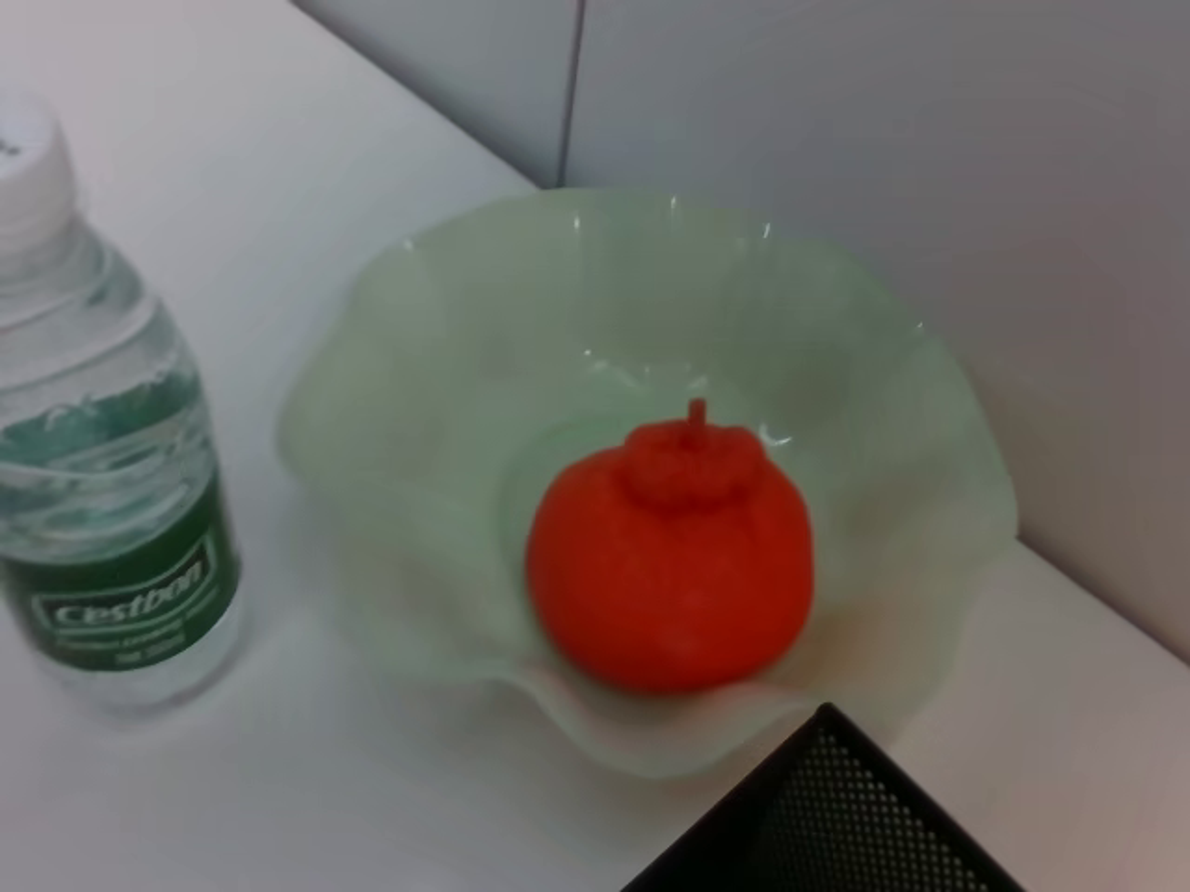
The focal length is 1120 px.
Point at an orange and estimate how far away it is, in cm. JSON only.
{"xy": [670, 560], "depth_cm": 31.1}
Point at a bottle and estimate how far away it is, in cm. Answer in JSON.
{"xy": [103, 484], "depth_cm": 24.2}
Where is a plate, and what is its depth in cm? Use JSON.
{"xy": [374, 411], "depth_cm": 34.9}
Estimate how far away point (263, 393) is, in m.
0.398
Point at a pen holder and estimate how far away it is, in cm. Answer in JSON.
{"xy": [837, 818], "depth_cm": 24.2}
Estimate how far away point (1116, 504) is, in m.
0.379
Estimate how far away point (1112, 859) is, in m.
0.335
